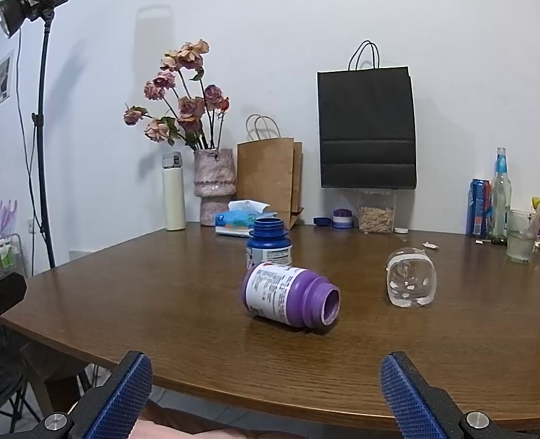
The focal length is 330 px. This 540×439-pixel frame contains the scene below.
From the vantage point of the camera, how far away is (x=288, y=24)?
0.936 m

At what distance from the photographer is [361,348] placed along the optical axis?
296 millimetres

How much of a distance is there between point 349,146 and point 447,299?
1.724 feet

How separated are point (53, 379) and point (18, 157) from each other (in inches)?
65.36

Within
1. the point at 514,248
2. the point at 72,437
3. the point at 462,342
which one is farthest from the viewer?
the point at 514,248

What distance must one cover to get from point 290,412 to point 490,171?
3.019 ft

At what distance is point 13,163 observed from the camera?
5.021 feet

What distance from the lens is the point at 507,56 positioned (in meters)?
0.720

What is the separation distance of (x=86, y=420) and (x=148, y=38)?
1384 millimetres

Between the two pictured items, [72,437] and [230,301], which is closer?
[72,437]

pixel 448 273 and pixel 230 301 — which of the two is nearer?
pixel 230 301

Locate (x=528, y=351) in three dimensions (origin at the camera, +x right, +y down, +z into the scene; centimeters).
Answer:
(27.7, 12.9, 24.5)

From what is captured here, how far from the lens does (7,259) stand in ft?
4.666

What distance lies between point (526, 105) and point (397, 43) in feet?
1.449

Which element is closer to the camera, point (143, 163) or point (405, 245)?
point (405, 245)

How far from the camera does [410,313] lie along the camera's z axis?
0.367 metres

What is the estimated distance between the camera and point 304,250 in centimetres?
68.6

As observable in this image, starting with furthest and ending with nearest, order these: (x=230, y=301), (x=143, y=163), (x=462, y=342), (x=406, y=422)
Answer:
(x=143, y=163), (x=230, y=301), (x=462, y=342), (x=406, y=422)

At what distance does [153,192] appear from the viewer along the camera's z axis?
3.953 feet

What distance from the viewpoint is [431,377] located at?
0.237 metres

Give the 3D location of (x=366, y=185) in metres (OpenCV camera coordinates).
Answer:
(0.249, -0.091, 0.821)

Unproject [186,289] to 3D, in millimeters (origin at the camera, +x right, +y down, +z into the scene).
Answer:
(-125, 103, 469)

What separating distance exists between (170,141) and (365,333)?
83.9 cm
